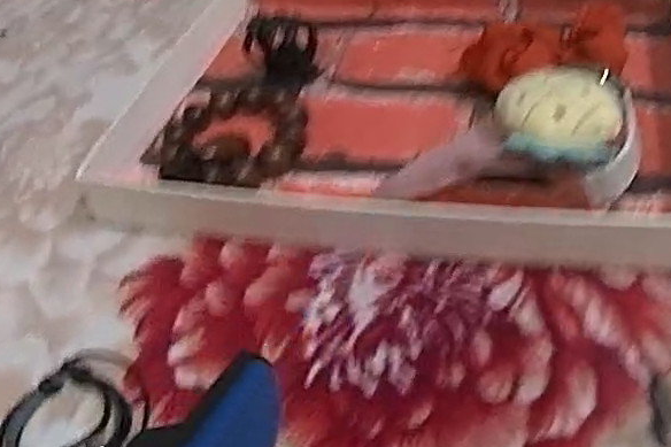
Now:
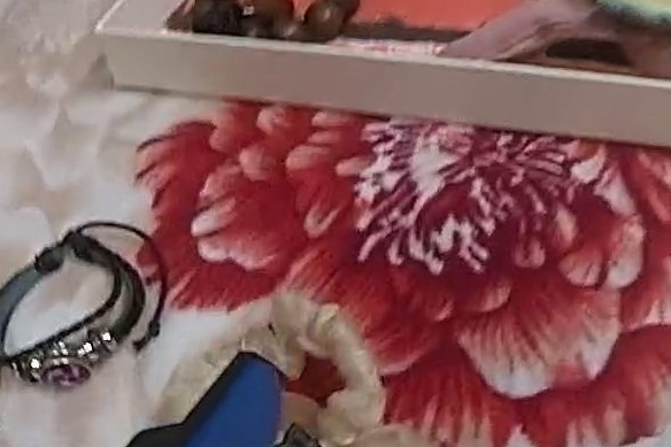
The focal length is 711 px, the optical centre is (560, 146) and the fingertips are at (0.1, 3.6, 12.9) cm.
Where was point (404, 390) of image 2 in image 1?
out of view
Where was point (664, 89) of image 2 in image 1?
[566, 224]
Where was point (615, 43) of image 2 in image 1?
[528, 173]
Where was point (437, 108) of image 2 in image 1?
[374, 240]
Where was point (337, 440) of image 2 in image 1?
out of view
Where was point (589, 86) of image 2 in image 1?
[499, 225]
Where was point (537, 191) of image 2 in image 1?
[458, 316]
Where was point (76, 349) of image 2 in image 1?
out of view
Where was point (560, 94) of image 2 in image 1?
[476, 231]
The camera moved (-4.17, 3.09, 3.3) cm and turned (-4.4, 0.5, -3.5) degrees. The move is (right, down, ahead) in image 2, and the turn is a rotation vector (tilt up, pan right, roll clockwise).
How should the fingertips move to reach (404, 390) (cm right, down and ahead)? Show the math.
In image 1: out of view, so can't triangulate
Estimated depth ≈ 20.6 cm
Right of the camera ≈ -4.8 cm
Down from the camera ≈ 7.5 cm
From the fingertips = (right, down, depth) − fingertips = (-4.8, 7.5, 20.6) − (0.1, 3.6, 12.9) = (-4.9, 3.9, 7.7) cm
Would closing now pinch that exact spot? no
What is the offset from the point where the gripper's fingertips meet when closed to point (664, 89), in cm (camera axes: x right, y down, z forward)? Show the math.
In image 1: (566, 224)
Lens distortion: small
Corrected for the turn = (566, 224) rotated by (4.4, -0.5, 3.5) degrees = (557, 169)
Shift in x = 557 − 664 = -107 px
Pixels from centre = 557 − 560 = -3 px
Depth = (focal length × move right − pixels from centre × move ahead) / shift = (711 × (-4.17) − (-3) × 3.3) / (-107) = (-2964.87 − (-9.9)) / (-107) = -2954.97 / (-107) = 27.6 cm
Right of the camera = (x − centre x) × depth / focal length = (664 − 560) × 27.6 / 711 = 4.0 cm
Down from the camera = (y − centre y) × depth / focal length = (89 − 146) × 27.6 / 711 = -2.2 cm
From the fingertips = (right, down, depth) − fingertips = (4.0, -2.2, 27.6) − (0.1, 3.6, 12.9) = (3.9, -5.8, 14.7) cm
Would closing now pinch that exact spot? no
